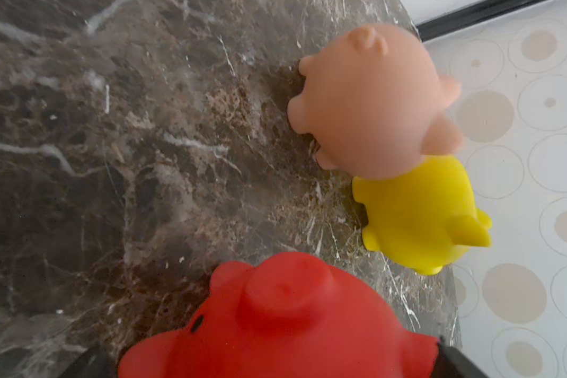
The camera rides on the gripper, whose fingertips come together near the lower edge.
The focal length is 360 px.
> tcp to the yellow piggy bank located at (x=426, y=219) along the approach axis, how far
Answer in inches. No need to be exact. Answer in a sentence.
For the fingertips to be even with the yellow piggy bank located at (x=426, y=219), the arm must advance 8 inches.
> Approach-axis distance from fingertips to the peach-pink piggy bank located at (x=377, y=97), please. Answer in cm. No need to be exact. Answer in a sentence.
Moving straight along its axis, the tool tip reaches the level of the peach-pink piggy bank located at (x=377, y=97) after 17 centimetres.
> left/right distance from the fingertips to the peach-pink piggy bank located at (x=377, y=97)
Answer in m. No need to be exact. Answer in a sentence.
Lining my fingers up with the peach-pink piggy bank located at (x=377, y=97) takes a sideways move of 0.07 metres right.
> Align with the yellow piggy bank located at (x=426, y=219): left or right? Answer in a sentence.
To reach the yellow piggy bank located at (x=426, y=219), the hand has to go right.
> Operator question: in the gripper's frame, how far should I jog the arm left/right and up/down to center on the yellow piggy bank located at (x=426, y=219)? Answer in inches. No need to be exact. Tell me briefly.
Go 5 inches right and 4 inches down.
